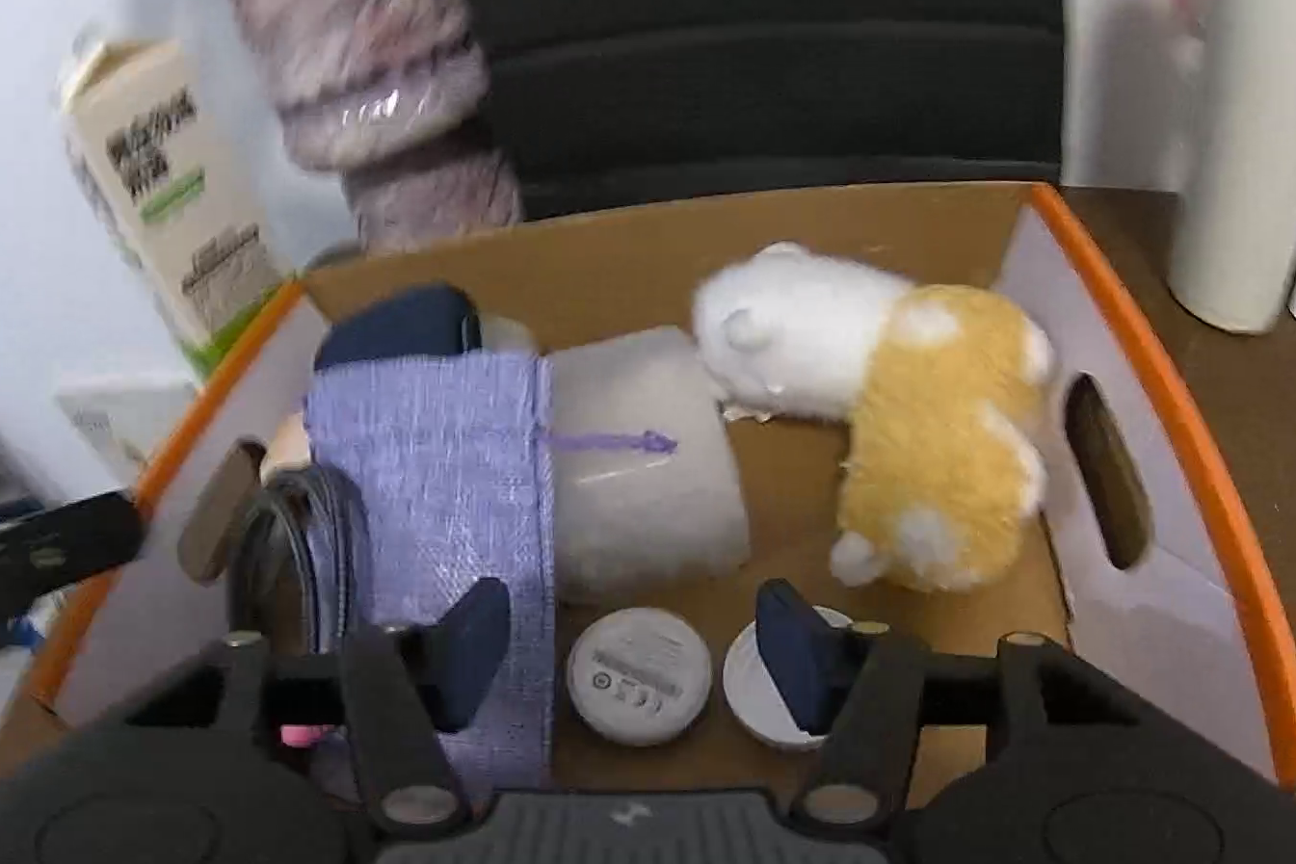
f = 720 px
1. quick one: x, y, z of the plush toy from the camera in inches? axes x forward, y left, z up.
(8.2, -3.3, 0.0)
2. What translation vector, in inches, points from the camera to the pale translucent pack? Axes: x forward, y left, z up.
(8.7, 0.0, -0.5)
3. Find the round white puck in the camera frame (x forward, y left, z up) and report its coordinates in inches.
(7.6, 0.0, -2.8)
